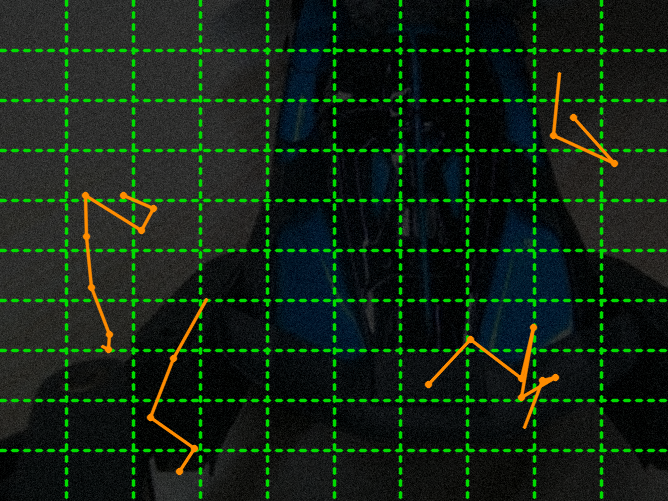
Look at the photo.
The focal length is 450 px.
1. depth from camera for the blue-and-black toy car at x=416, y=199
about 7.8 cm
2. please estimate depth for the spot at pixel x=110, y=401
about 5.8 cm
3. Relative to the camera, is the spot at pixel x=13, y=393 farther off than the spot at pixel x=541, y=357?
yes
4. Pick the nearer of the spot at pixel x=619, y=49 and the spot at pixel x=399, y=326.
the spot at pixel x=399, y=326
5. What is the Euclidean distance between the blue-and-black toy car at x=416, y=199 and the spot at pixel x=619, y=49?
about 13.1 cm
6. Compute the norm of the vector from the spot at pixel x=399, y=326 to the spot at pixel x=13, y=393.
about 8.9 cm
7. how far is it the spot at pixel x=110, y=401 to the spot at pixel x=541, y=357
about 5.8 cm
